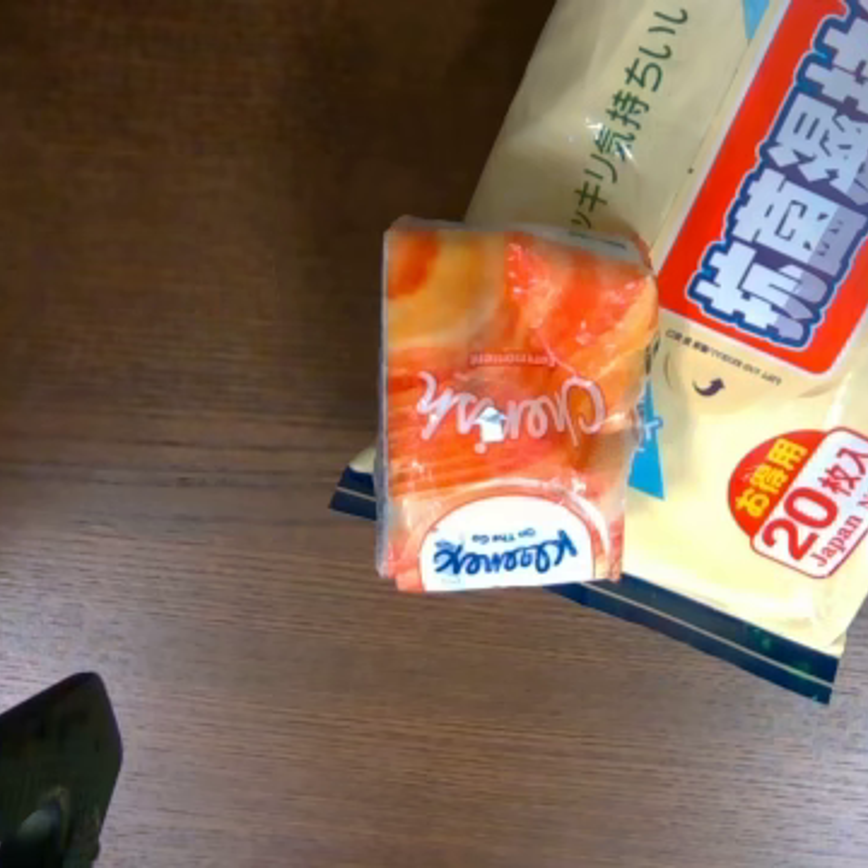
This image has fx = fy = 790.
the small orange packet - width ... 52 millimetres
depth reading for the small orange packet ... 148 millimetres
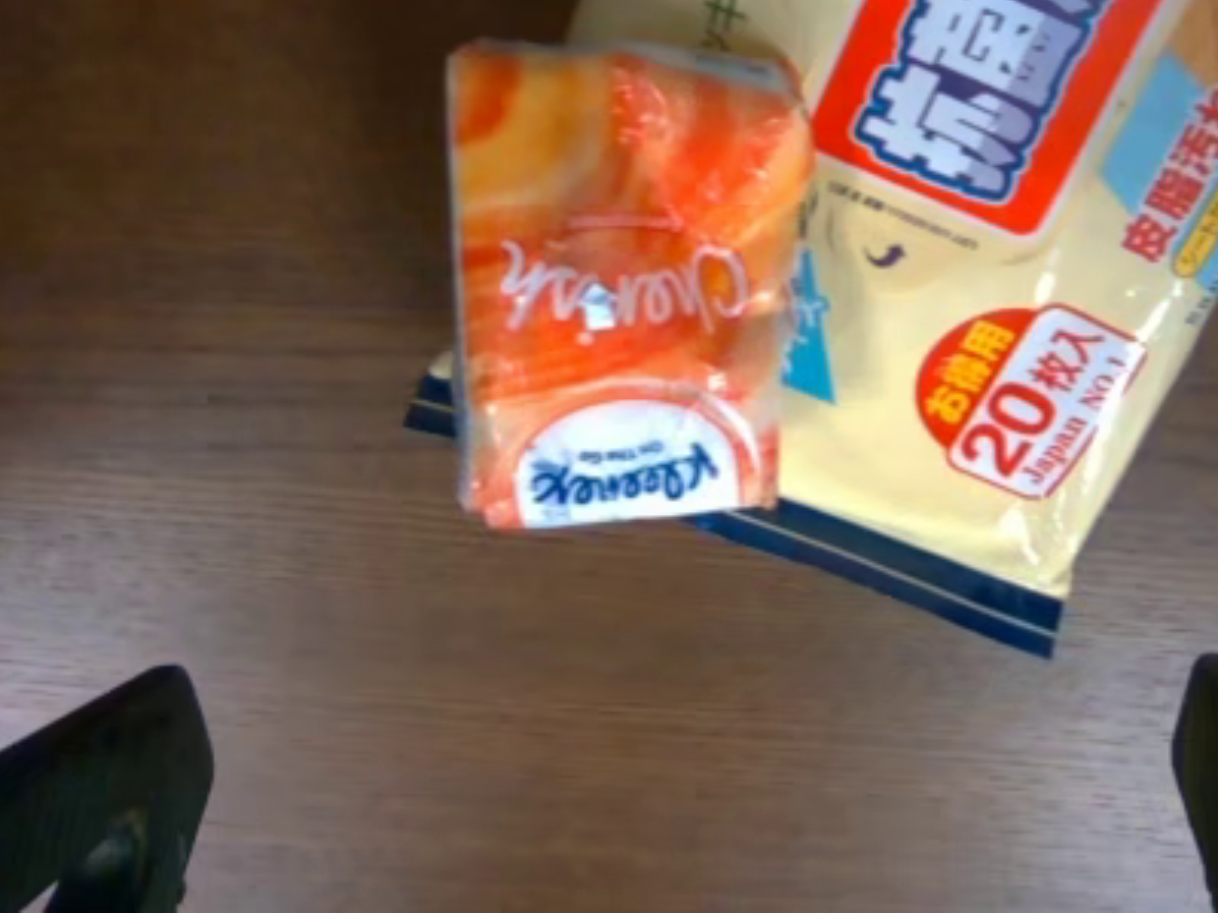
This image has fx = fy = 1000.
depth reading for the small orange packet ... 143 millimetres
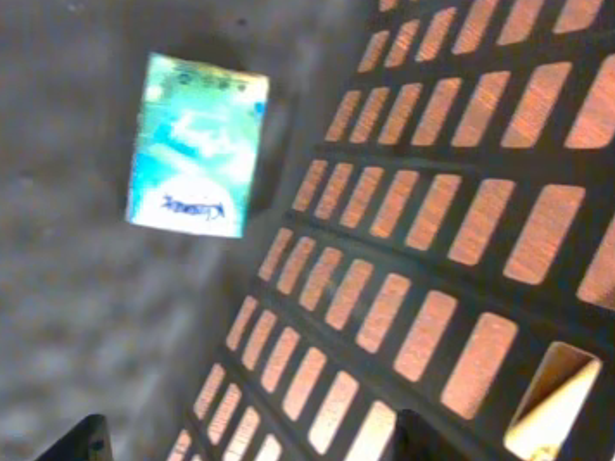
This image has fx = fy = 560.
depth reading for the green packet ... 240 millimetres
